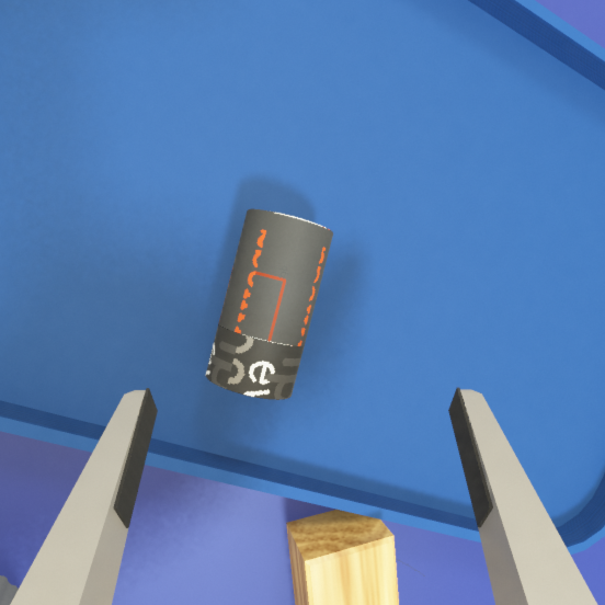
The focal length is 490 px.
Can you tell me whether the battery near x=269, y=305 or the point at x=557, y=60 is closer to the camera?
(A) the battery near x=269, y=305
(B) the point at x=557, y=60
(A) the battery near x=269, y=305
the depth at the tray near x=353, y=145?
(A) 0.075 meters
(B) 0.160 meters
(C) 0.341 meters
(B) 0.160 meters
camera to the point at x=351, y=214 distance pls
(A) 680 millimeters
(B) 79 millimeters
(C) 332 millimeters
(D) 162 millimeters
(D) 162 millimeters
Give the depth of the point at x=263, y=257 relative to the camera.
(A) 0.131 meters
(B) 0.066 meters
(A) 0.131 meters
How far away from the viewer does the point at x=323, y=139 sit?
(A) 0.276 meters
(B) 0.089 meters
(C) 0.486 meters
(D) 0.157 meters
(D) 0.157 meters
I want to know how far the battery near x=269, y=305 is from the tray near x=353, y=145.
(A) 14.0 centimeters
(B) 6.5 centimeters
(B) 6.5 centimeters
